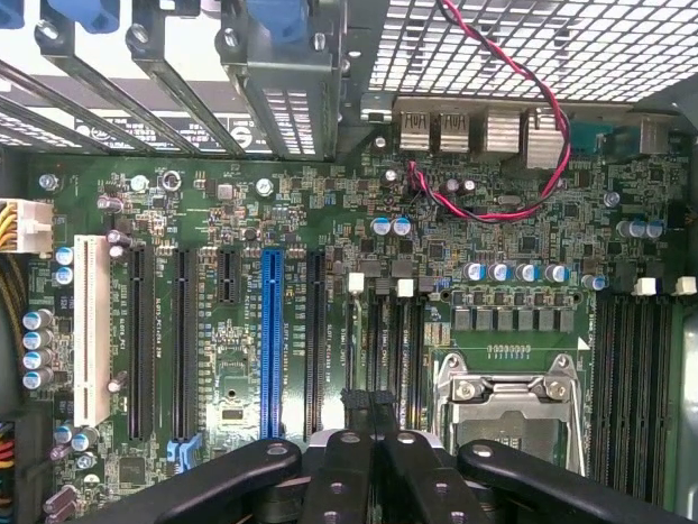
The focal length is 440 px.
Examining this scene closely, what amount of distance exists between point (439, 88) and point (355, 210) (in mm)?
68

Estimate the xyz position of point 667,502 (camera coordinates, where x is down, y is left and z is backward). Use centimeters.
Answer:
(12.3, -16.3, -22.2)

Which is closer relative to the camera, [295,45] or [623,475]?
[295,45]

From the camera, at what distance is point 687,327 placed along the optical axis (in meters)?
0.222

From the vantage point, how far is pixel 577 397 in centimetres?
21.9

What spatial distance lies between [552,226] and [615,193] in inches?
1.37

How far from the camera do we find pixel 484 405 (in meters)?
0.211

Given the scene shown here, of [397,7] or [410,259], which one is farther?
[410,259]

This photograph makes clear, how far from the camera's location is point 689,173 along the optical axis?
0.221 m

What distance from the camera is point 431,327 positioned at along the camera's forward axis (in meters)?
0.216

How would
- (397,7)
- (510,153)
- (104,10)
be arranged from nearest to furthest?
1. (104,10)
2. (397,7)
3. (510,153)

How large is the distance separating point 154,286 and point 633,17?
0.678ft

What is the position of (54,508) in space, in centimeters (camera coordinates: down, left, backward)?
(11.3, 13.4, -19.9)

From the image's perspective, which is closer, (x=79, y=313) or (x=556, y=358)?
(x=79, y=313)

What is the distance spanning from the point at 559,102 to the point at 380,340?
5.11 inches

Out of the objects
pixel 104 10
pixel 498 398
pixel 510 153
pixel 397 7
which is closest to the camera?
pixel 104 10

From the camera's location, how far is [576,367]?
0.221 m

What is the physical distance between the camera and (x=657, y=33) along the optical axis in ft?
0.409

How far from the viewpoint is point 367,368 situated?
0.214 metres

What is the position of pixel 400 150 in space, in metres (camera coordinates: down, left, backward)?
(-0.051, -0.023, -0.202)

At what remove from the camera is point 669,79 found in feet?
0.512

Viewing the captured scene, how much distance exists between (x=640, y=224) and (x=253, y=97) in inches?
7.56

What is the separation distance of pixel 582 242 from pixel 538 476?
160 mm
